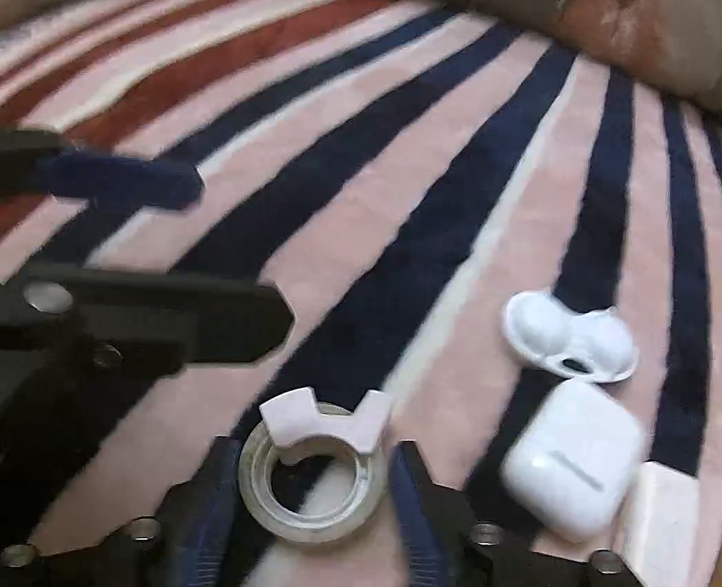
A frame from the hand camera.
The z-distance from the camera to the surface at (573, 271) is 183mm.
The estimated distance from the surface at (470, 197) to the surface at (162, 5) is 482mm.
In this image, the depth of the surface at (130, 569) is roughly 56mm.
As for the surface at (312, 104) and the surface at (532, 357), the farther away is the surface at (312, 104).
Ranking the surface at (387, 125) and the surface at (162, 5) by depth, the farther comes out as the surface at (162, 5).
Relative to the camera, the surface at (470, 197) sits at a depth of 205mm.
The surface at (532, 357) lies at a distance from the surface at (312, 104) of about 195mm.
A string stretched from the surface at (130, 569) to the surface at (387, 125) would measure 241mm.
